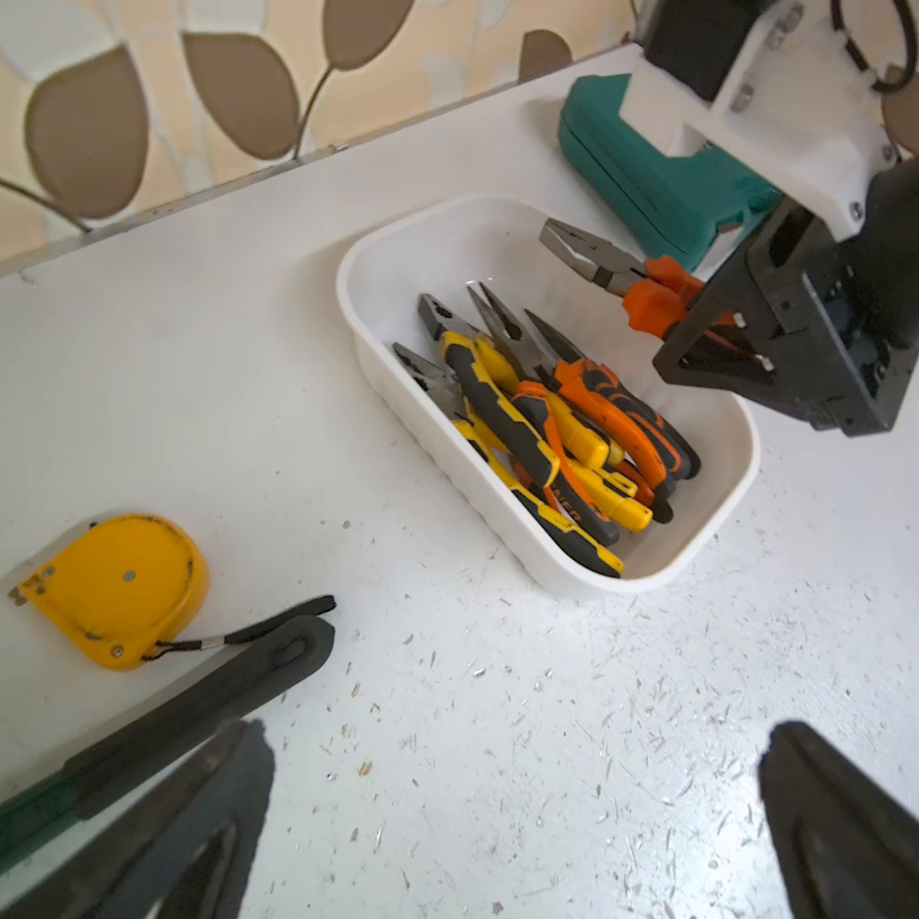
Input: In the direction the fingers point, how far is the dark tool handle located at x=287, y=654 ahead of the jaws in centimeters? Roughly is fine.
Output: Around 12 centimetres.
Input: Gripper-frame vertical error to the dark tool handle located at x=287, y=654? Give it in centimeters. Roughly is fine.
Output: Down: 10 centimetres.
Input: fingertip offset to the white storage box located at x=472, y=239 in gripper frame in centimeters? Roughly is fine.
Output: Left: 3 centimetres, up: 5 centimetres, forward: 32 centimetres.
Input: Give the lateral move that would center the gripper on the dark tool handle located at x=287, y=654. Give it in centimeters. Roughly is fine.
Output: Left: 11 centimetres.
